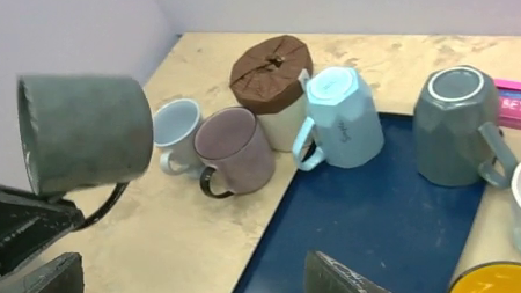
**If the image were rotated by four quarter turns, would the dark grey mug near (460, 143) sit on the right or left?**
right

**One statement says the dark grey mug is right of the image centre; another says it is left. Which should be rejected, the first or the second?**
the second

